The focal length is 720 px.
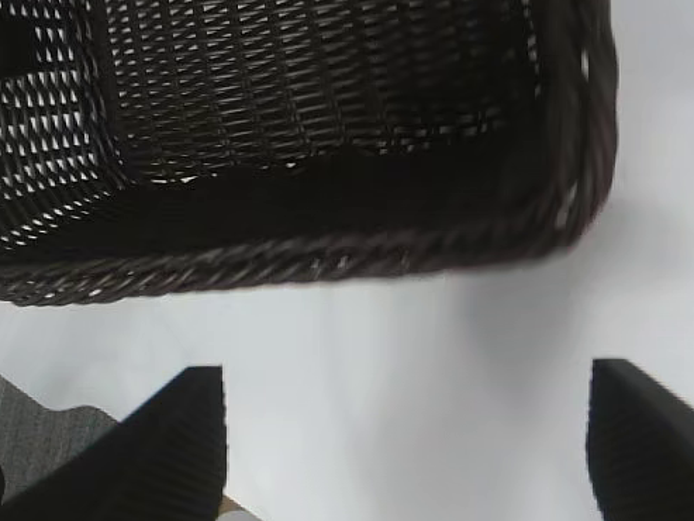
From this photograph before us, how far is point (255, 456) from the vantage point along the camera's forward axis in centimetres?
40.4

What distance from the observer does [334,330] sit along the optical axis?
38.6 centimetres

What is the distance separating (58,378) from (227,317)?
5.45 inches

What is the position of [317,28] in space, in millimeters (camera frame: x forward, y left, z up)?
(389, 16, 126)

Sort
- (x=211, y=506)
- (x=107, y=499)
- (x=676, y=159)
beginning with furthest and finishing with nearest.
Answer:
(x=676, y=159) > (x=211, y=506) > (x=107, y=499)

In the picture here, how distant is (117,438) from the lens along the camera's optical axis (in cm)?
9.7

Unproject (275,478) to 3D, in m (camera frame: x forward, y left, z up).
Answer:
(0.397, 0.038, -0.116)

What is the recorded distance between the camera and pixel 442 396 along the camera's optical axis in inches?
13.90

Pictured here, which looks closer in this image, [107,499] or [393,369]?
[107,499]

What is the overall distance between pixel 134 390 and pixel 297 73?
215 mm

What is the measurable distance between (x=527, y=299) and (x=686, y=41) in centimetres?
13.5

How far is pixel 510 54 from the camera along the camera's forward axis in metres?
0.341

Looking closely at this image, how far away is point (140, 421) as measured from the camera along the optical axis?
10.1 cm

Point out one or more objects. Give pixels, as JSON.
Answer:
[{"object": "basket", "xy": [361, 248]}]

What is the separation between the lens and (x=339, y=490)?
0.377m

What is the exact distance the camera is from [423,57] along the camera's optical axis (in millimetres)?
362

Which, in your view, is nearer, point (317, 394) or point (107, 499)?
point (107, 499)

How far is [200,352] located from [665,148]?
27.4 cm
